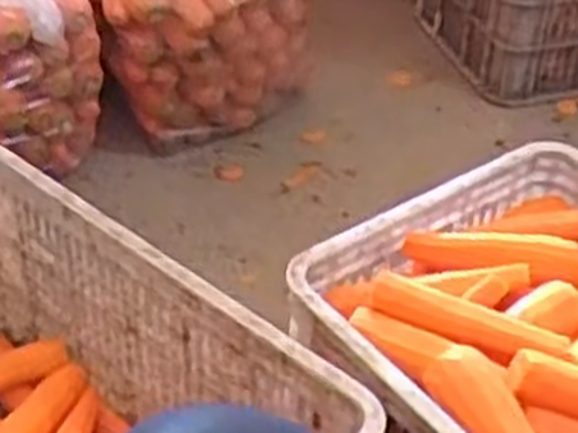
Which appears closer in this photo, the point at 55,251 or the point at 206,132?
the point at 55,251

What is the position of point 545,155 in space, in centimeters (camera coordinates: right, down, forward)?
(24.1, -5.8, 103.3)

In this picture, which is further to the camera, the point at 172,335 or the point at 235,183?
the point at 235,183

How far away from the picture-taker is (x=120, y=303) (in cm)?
98.0

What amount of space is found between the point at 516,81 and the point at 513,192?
0.622 metres

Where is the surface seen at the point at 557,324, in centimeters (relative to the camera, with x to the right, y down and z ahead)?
(22.0, 8.9, 90.4)

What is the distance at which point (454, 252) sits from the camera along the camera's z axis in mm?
930

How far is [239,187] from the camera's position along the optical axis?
1.468 metres

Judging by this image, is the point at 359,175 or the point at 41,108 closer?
the point at 41,108

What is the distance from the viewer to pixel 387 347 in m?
0.851

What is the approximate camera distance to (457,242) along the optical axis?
93.8 centimetres

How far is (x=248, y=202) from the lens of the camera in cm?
143.7

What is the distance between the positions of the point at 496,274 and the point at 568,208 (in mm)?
152

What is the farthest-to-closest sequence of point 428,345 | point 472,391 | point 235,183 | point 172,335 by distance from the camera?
point 235,183 > point 172,335 > point 428,345 > point 472,391

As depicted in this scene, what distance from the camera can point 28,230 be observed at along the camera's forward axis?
1.056 metres

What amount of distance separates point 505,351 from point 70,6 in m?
0.759

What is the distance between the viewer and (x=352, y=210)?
1448 millimetres

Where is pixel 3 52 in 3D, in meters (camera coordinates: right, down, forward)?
(-0.347, -0.200, 1.277)

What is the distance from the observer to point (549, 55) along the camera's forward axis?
63.13 inches

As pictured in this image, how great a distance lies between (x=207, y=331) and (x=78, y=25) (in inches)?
23.99

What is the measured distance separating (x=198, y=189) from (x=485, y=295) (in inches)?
25.18

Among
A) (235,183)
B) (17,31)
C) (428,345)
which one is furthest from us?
(235,183)

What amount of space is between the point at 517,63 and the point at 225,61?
0.452 metres
